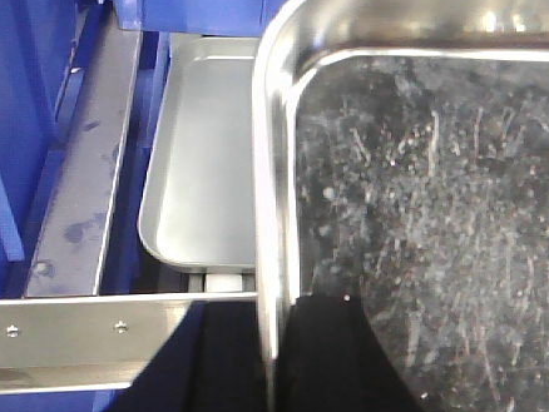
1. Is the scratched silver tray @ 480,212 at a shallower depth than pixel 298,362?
no
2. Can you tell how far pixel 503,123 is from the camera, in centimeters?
15.3cm
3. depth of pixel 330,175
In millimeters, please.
145mm
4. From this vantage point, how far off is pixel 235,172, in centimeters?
47.5cm
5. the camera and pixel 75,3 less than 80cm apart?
yes
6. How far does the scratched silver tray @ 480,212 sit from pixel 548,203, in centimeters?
1.8cm
